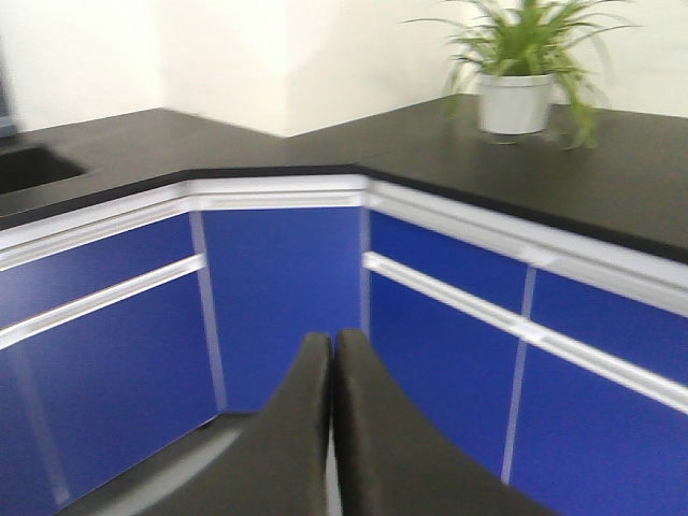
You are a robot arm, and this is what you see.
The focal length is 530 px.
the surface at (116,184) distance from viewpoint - 105 cm.
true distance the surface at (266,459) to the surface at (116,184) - 108 cm.
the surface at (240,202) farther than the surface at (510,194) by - 30 cm.
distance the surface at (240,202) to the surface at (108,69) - 79 cm.
